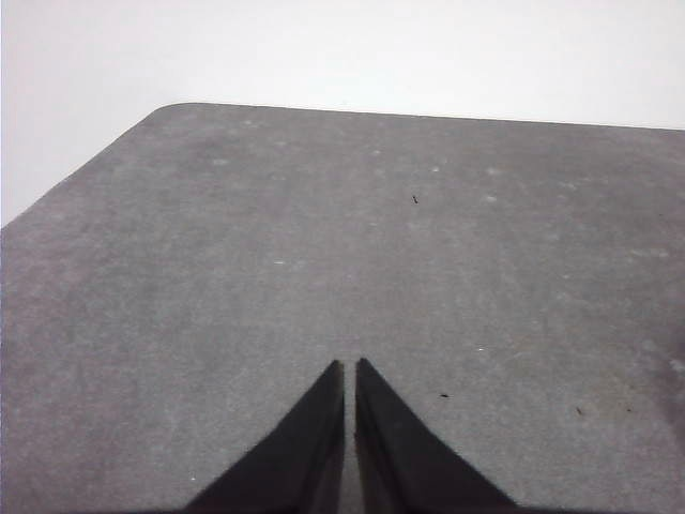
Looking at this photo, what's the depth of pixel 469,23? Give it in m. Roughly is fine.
0.65m
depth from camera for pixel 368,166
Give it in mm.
547mm
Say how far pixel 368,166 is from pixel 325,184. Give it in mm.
71mm
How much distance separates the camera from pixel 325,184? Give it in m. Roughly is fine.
0.50m
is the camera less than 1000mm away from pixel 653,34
Yes
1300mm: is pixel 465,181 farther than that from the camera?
No
